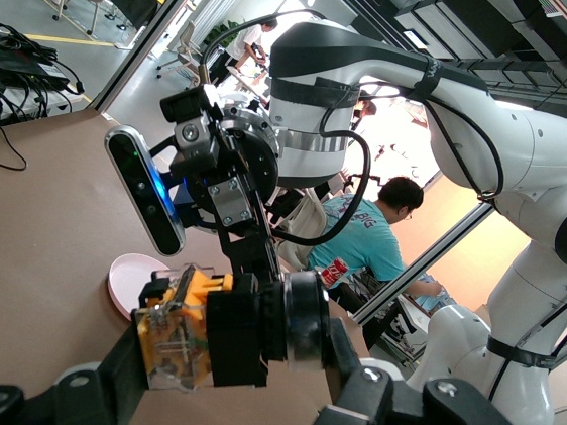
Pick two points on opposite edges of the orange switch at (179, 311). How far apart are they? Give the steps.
True size ≈ 4.4 cm
Opposite edges: (160, 387), (192, 265)
Size in the image = sqrt((192 - 160)^2 + (387 - 265)^2) = 126 px
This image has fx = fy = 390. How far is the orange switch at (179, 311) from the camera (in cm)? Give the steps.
Depth = focal length * true size / size in the image = 390 * 4.4 / 126 = 13.6 cm
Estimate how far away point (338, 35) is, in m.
0.39
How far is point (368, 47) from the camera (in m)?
0.40
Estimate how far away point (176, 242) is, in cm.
31.4
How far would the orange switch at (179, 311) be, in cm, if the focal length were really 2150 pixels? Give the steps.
Depth = focal length * true size / size in the image = 2150 * 4.4 / 126 = 75.1 cm
